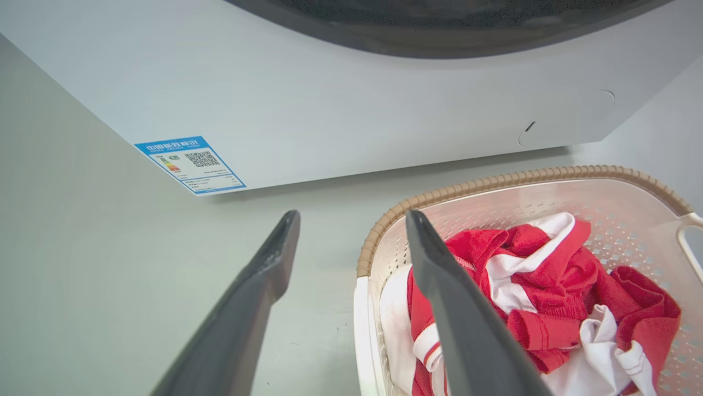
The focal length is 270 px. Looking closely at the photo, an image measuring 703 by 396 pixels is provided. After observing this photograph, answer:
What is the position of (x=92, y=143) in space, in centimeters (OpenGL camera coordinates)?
(-42.6, 10.6, -41.8)

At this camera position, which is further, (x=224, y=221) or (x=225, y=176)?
(x=224, y=221)

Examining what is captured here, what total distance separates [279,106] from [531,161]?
34.1 centimetres

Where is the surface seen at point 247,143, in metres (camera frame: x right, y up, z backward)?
(-0.087, 0.054, -0.220)

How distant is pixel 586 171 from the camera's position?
0.220m

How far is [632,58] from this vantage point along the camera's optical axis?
0.186 meters

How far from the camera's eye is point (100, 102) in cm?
16.6

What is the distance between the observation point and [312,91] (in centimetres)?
18.0

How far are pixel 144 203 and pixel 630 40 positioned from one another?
54.6 centimetres

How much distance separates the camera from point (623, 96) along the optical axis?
0.737 feet

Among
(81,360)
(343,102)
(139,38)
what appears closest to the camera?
(139,38)

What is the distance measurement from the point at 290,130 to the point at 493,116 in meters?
0.172

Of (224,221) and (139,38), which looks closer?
(139,38)

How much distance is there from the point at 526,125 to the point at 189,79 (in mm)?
277

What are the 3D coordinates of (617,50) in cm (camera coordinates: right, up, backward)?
(18.7, 11.2, -17.9)

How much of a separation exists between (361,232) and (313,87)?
21.6 centimetres

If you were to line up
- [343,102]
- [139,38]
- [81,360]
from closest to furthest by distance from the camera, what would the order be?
1. [139,38]
2. [343,102]
3. [81,360]

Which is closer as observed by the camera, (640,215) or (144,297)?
(640,215)

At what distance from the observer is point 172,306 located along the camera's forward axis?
0.325m

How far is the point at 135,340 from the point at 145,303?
43mm

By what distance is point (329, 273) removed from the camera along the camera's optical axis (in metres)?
0.338

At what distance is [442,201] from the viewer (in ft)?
0.770

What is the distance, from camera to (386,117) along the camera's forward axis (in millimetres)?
213
